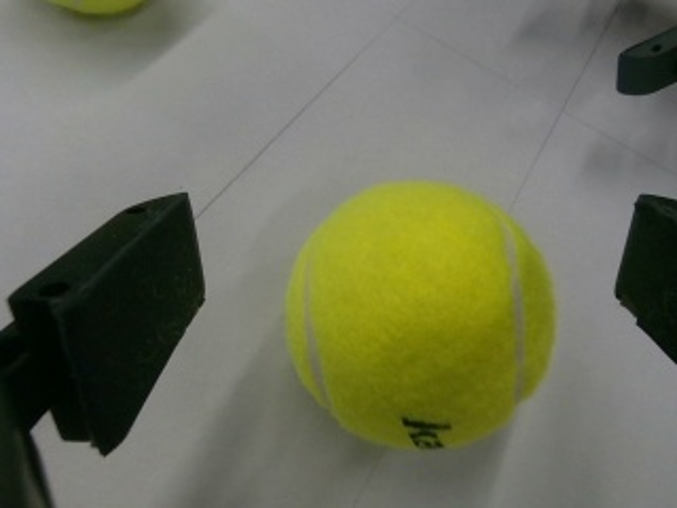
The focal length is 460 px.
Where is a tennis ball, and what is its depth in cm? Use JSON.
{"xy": [422, 305], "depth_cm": 8.8}
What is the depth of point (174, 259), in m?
0.084
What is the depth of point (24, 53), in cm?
17.2
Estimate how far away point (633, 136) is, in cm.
21.9
